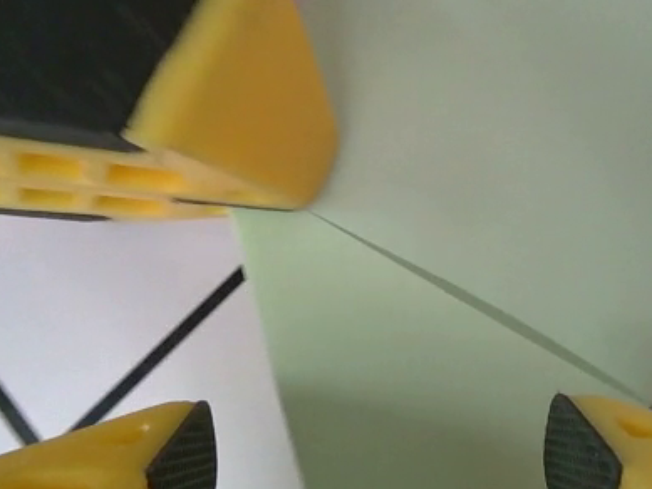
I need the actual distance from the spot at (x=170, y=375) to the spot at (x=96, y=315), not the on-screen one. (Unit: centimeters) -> Approximately 2.5 cm.
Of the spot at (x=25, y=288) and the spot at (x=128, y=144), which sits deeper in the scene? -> The spot at (x=25, y=288).
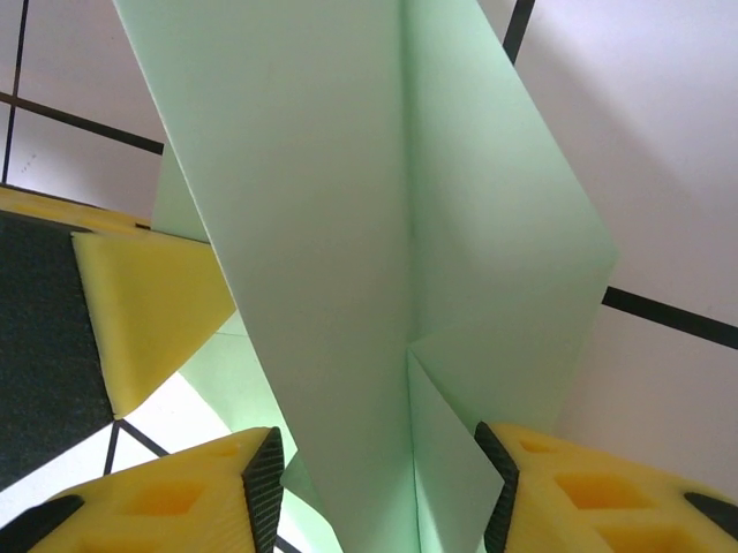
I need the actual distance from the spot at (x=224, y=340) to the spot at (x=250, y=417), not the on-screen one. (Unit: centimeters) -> Approximately 2.2 cm.
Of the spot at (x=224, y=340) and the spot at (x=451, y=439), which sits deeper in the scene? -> The spot at (x=224, y=340).
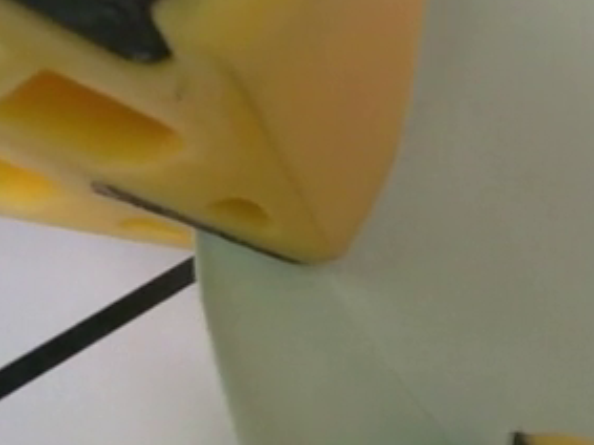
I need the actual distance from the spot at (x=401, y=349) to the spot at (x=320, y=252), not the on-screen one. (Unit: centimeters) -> Approximately 5.7 cm.
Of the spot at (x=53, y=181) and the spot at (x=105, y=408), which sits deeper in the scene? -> The spot at (x=105, y=408).
